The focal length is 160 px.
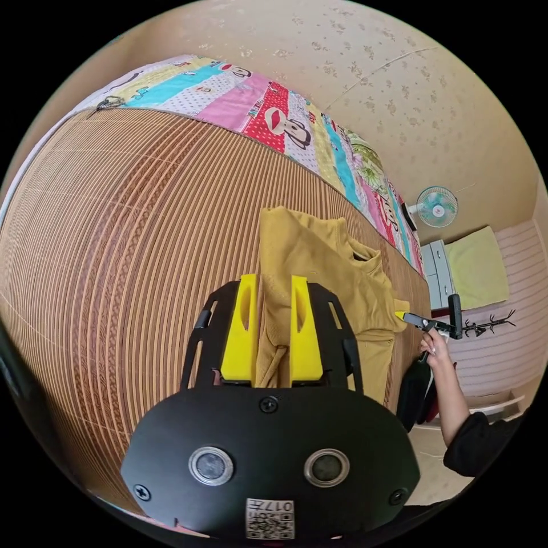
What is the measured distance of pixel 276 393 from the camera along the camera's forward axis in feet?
0.164

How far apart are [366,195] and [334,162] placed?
11.07 inches

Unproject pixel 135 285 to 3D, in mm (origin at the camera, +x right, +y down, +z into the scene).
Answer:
(-184, 8, 157)

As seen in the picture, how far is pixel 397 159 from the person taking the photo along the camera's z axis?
0.974 m

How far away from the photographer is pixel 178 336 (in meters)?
0.177

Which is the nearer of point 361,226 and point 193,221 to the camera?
point 193,221

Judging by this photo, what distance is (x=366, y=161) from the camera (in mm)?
785

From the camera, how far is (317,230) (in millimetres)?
330

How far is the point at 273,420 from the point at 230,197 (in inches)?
11.81

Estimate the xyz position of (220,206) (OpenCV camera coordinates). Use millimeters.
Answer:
(-97, -120, 242)

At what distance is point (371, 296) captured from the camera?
0.385 meters

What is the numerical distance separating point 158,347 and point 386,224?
1.058 m

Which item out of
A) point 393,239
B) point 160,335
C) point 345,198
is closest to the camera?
point 160,335

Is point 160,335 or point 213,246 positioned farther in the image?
point 213,246

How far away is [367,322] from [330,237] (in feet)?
0.763

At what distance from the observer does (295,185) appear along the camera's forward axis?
1.183 ft

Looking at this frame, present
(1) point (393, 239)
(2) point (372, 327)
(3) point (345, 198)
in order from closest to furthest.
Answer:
(2) point (372, 327) < (3) point (345, 198) < (1) point (393, 239)

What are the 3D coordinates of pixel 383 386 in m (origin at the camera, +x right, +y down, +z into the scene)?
(0.376, 0.384, 0.422)

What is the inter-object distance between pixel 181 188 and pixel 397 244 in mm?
1046

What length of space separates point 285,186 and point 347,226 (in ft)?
0.779

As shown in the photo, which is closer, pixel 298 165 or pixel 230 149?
pixel 230 149

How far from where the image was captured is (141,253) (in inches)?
6.59

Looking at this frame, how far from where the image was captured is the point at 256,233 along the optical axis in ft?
0.885
